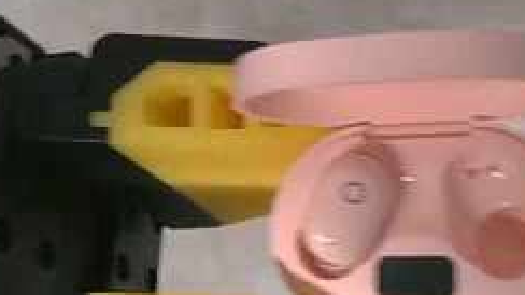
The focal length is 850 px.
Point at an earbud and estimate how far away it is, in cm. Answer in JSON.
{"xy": [351, 207], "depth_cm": 16.7}
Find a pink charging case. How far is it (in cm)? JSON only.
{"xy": [427, 218], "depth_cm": 16.4}
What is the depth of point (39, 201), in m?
0.194
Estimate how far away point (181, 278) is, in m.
0.458
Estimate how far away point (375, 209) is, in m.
0.166
